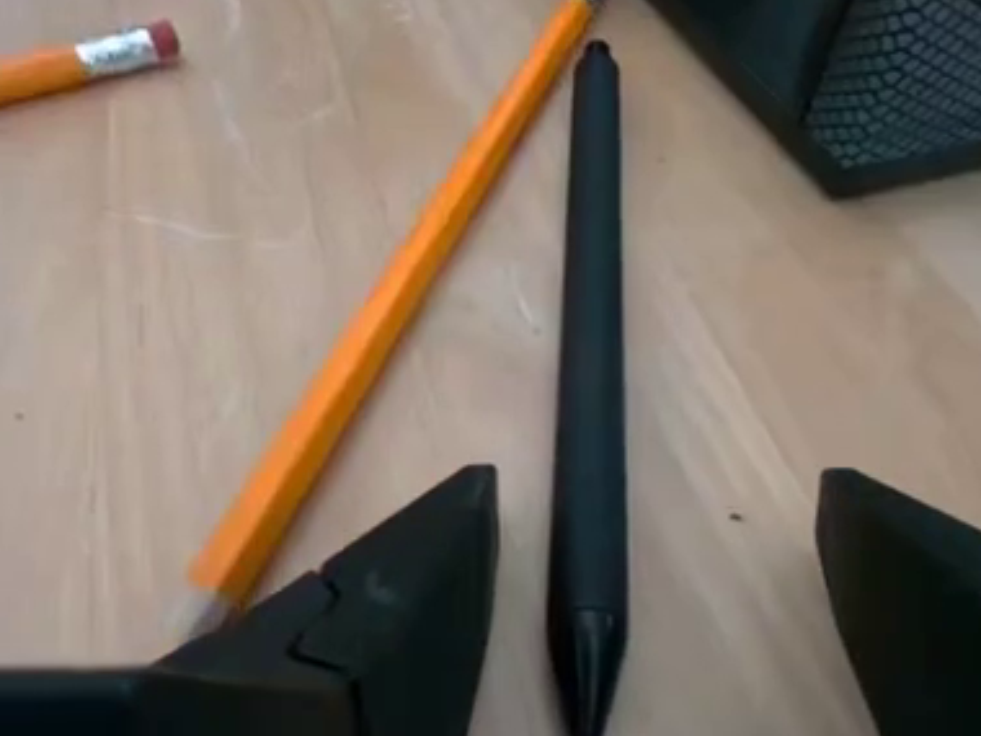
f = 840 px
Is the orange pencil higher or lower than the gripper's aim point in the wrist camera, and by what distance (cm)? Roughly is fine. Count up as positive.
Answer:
2
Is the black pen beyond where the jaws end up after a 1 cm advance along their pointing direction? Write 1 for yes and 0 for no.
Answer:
1
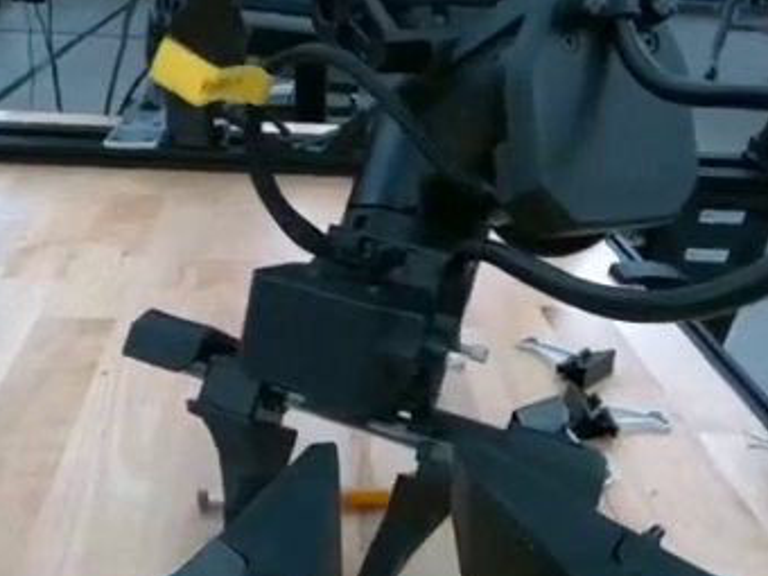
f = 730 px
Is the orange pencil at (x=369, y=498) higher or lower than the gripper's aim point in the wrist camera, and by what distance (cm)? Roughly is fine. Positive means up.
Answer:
-13
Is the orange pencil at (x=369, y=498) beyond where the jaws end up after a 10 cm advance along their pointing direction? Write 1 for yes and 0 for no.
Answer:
1
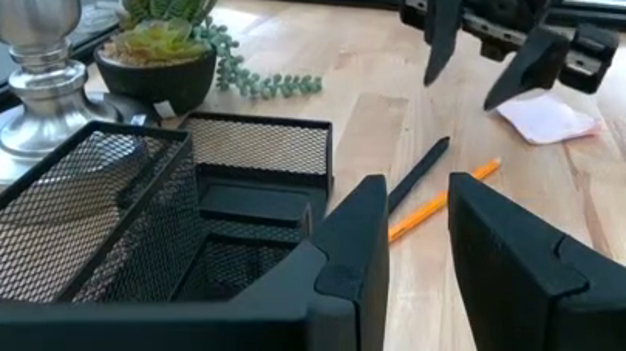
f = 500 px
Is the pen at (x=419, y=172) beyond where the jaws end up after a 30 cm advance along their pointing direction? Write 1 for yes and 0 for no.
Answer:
0
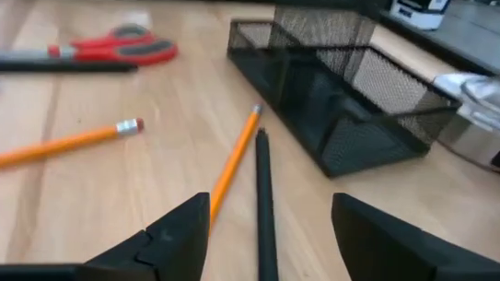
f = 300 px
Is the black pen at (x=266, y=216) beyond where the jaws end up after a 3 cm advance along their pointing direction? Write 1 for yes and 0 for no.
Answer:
1
